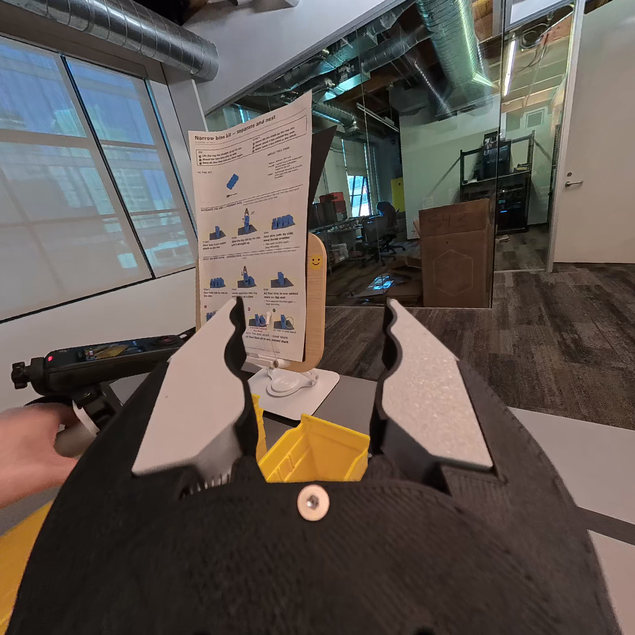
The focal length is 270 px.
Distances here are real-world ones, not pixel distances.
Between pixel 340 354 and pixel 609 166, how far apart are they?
3297 millimetres

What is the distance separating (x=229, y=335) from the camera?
101mm

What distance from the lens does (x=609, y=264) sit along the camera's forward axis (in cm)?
297.4

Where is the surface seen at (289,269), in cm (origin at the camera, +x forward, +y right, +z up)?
(44.9, -4.7, 8.2)

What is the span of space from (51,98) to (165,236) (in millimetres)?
1368

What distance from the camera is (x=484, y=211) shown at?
7.110ft

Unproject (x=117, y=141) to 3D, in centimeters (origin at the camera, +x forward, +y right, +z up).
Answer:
(272.3, -204.4, 180.0)

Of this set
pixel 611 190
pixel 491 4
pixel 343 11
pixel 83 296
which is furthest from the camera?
pixel 491 4

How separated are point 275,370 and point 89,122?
11.203 ft

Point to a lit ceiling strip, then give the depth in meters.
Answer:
(511, 61), 3.366 meters

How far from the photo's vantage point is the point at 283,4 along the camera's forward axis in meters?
2.240

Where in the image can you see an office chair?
(378, 236)

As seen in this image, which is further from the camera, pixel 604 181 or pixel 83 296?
pixel 604 181

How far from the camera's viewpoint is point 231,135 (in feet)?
1.703

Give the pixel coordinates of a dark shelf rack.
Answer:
[498, 191]

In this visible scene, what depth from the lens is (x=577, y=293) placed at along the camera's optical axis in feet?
7.956

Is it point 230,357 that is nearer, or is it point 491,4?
point 230,357

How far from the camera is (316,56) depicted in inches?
112.97

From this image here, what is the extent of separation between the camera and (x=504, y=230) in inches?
193.59

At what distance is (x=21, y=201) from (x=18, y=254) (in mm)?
435
